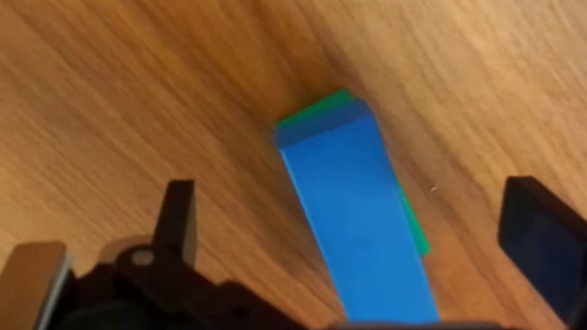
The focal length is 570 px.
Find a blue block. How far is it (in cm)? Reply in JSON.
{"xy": [333, 149], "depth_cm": 16.2}
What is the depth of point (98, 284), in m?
0.113
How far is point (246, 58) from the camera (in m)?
0.198
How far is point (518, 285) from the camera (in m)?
0.248
